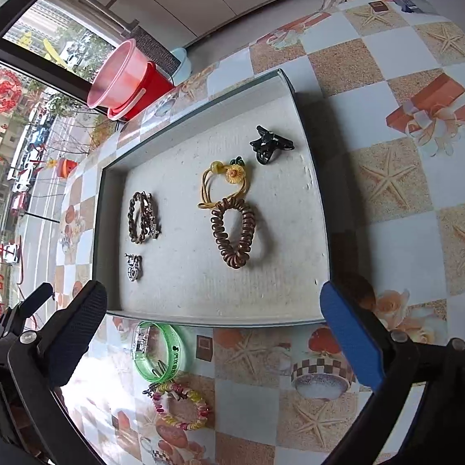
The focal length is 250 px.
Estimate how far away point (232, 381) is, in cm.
19.0
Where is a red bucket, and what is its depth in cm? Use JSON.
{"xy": [132, 82], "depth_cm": 96.7}
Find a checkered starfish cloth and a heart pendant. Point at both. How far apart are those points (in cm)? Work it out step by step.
Checkered starfish cloth: pixel (426, 197), depth ~ 13.4 cm
Heart pendant: pixel (132, 268), depth ~ 29.4 cm
Offset across the image ~ 26.4 cm
Depth offset = 29.4 - 13.4 = 16.0 cm
Distance = sqrt(offset across the image**2 + depth offset**2) = sqrt(26.4**2 + 16.0**2) = 30.9 cm
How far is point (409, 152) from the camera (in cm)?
14.8
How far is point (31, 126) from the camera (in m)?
0.936
